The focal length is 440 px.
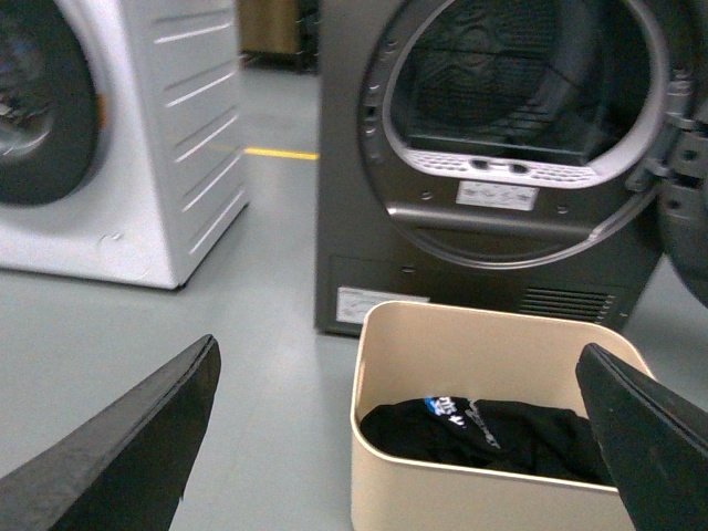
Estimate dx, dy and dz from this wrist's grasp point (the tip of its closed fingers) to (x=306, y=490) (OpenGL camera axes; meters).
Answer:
(-0.076, -0.292, -0.522)

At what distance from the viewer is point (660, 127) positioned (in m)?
0.644

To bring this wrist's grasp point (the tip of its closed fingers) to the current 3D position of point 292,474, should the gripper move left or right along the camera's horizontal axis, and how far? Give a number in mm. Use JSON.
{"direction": "left", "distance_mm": 100}

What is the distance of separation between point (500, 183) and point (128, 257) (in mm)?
778

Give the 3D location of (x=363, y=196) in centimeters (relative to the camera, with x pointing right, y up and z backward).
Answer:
(1.7, 12.8, -74.9)

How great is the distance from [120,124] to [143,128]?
0.044 meters

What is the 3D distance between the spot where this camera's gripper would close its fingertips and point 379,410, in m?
0.632

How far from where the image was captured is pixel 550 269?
2.550 feet

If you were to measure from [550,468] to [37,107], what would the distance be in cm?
101.4

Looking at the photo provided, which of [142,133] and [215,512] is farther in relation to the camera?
[142,133]

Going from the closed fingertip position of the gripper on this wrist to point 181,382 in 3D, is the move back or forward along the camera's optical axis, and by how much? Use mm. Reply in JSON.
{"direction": "back", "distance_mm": 20}

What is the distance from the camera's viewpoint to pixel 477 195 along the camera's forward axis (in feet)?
2.434

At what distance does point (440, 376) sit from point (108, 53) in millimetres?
780

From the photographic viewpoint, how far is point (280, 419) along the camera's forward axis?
2.373 feet

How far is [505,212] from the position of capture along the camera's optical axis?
2.462 ft

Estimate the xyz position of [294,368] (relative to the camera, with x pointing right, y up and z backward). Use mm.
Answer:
(-109, -181, -824)

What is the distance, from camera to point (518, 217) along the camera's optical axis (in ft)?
2.465

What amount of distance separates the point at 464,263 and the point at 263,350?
414 millimetres

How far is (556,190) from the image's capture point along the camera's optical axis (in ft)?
2.369

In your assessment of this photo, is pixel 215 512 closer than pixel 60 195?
Yes

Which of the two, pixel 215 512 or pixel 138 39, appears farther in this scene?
pixel 138 39

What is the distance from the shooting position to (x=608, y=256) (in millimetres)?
752

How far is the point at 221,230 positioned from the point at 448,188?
0.716m

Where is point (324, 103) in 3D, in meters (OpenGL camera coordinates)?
(-0.044, 0.258, -0.674)

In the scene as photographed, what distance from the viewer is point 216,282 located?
104.5cm
